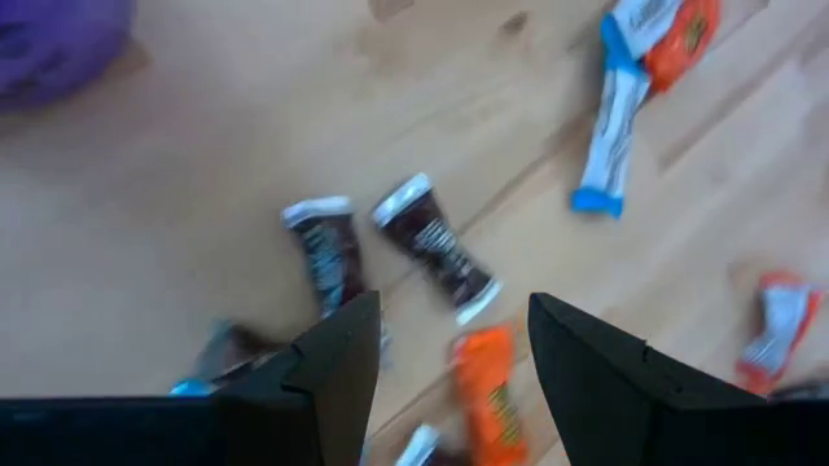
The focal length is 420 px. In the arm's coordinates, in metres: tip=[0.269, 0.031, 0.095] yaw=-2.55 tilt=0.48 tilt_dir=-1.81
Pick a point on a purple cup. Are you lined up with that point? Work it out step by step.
Purple cup: pixel (65, 36)
Where the gripper would land: (369, 273)
Gap right in the picture ~ -0.102 m
Gap up in the picture ~ 0.079 m
Picture right, in the arm's axes = (cos(yaw), sin(yaw)) = (cos(-2.55), sin(-2.55)) = (-0.830, -0.558)
Picture up, in the arm's axes = (-sin(yaw), cos(yaw)) = (0.558, -0.830)
Move = gap right * picture right + gap up * picture up = -0.102 * (-0.830, -0.558) + 0.079 * (0.558, -0.830) = (0.129, -0.009) m
Target = tip + move = (0.269, 0.031) + (0.129, -0.009) = (0.398, 0.022) m
Length of the move = sqrt(0.129**2 + (-0.009)**2) = 0.129 m
Lined up (within 0.02 m)? 0.129 >= 0.02, so no
